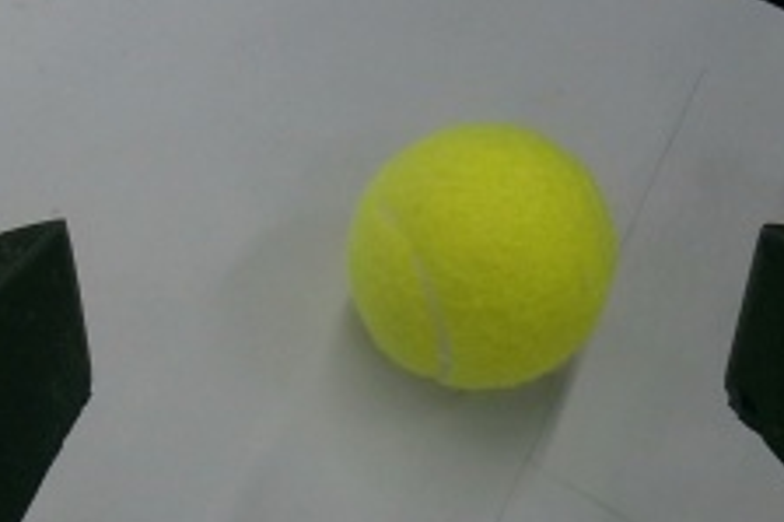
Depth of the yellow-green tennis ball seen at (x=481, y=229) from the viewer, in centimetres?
It's roughly 16.5 centimetres from the lens.
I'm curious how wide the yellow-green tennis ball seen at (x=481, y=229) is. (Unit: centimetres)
Roughly 6.2 centimetres.
